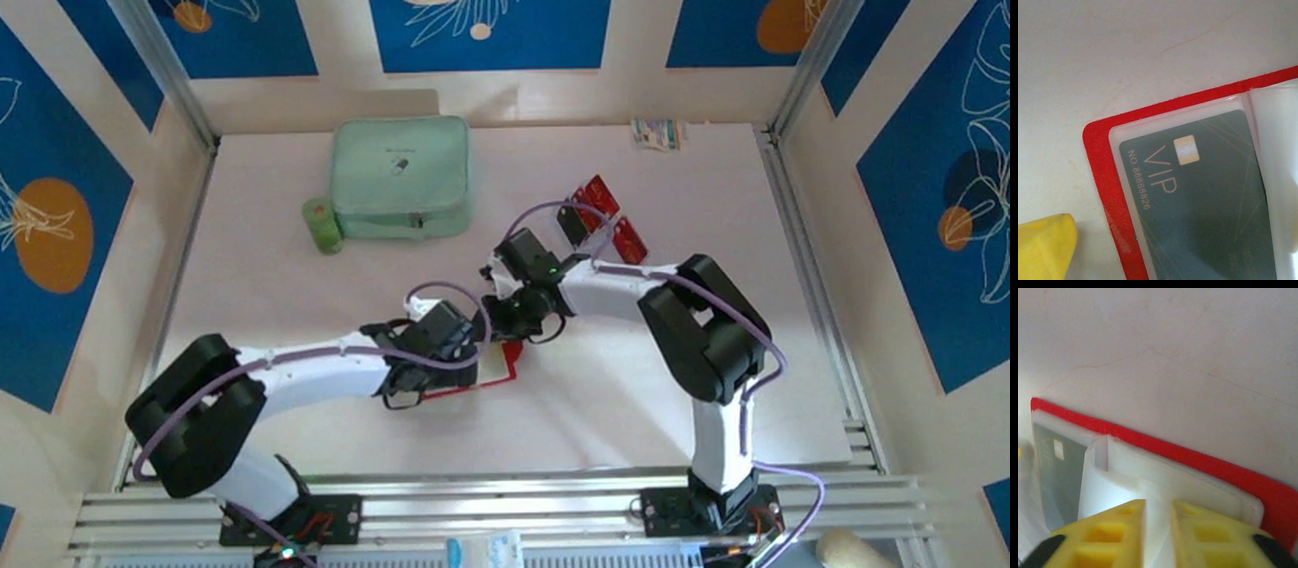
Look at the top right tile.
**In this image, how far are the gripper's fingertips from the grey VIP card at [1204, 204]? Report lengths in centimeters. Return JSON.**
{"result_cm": 1.3}

